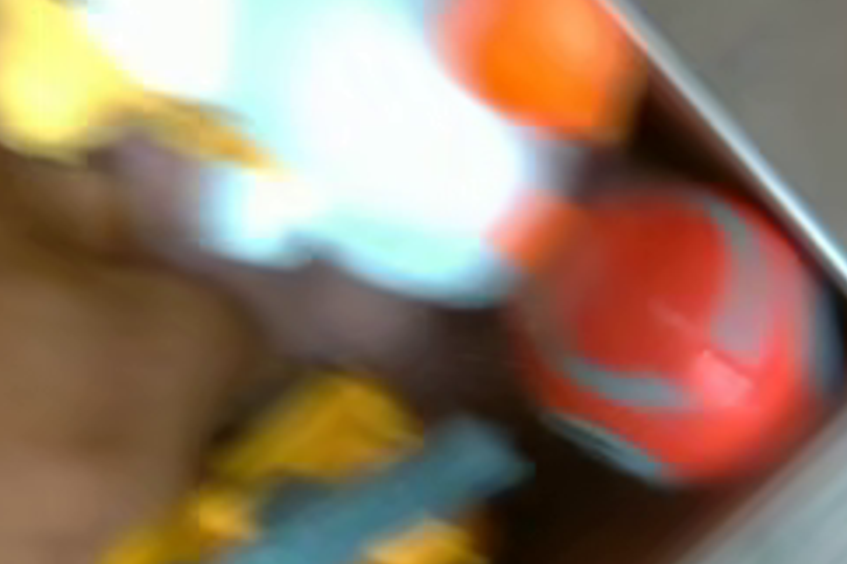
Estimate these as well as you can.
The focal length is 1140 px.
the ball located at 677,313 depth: 21.0cm
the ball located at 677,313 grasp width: 5.8cm
